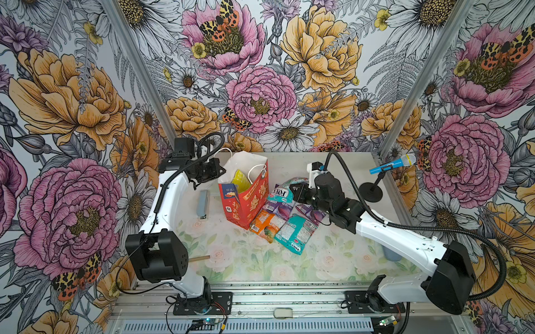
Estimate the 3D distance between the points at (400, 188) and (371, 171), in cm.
31.6
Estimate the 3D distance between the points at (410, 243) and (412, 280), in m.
0.152
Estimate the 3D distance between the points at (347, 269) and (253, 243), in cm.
39.2
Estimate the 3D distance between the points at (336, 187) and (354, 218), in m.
0.092
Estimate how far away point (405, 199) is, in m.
1.085
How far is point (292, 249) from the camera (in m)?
0.872
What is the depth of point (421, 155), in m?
0.955
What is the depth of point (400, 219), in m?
0.990
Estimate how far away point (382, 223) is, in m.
0.515
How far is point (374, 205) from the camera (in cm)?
102.7
